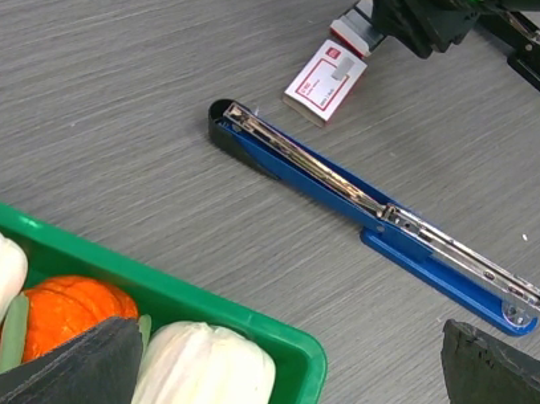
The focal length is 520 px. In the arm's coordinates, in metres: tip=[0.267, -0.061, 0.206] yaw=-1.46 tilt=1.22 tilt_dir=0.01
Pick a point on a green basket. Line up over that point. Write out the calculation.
Green basket: at (56, 251)
Where the gripper would land: (231, 380)
Gap right in the picture ≈ -0.090 m
Gap up in the picture ≈ 0.064 m
Picture right, in the arm's axes = (cos(yaw), sin(yaw)) = (cos(-1.46), sin(-1.46)) = (0.111, -0.994)
Picture up, in the arm's axes = (-sin(yaw), cos(yaw)) = (0.994, 0.111)
Move = gap right · picture right + gap up · picture up = -0.090 · (0.111, -0.994) + 0.064 · (0.994, 0.111) = (0.054, 0.097) m
Target = tip + move = (0.267, -0.061) + (0.054, 0.097) = (0.321, 0.036) m
Length of the move = √(0.054² + 0.097²) = 0.111 m
Lined up before the move (within 0.02 m)? 0.111 ≥ 0.02, so no
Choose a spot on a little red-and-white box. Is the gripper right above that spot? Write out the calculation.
Little red-and-white box: at (319, 90)
Where the gripper would land: (231, 380)
Gap right in the picture ≈ 0.067 m
Gap up in the picture ≈ 0.227 m
Picture right, in the arm's axes = (cos(yaw), sin(yaw)) = (cos(-1.46), sin(-1.46)) = (0.111, -0.994)
Picture up, in the arm's axes = (-sin(yaw), cos(yaw)) = (0.994, 0.111)
Move = gap right · picture right + gap up · picture up = 0.067 · (0.111, -0.994) + 0.227 · (0.994, 0.111) = (0.233, -0.041) m
Target = tip + move = (0.267, -0.061) + (0.233, -0.041) = (0.500, -0.102) m
Length of the move = √(0.233² + (-0.041)²) = 0.237 m
Lined up (within 0.02 m)? 0.237 ≥ 0.02, so no
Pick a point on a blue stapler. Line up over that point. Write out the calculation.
Blue stapler: at (442, 262)
Where the gripper would land: (231, 380)
Gap right in the picture ≈ 0.157 m
Gap up in the picture ≈ 0.094 m
Picture right, in the arm's axes = (cos(yaw), sin(yaw)) = (cos(-1.46), sin(-1.46)) = (0.111, -0.994)
Picture up, in the arm's axes = (-sin(yaw), cos(yaw)) = (0.994, 0.111)
Move = gap right · picture right + gap up · picture up = 0.157 · (0.111, -0.994) + 0.094 · (0.994, 0.111) = (0.111, -0.146) m
Target = tip + move = (0.267, -0.061) + (0.111, -0.146) = (0.378, -0.207) m
Length of the move = √(0.111² + (-0.146)²) = 0.183 m
Lined up before the move (within 0.02 m)? 0.183 ≥ 0.02, so no
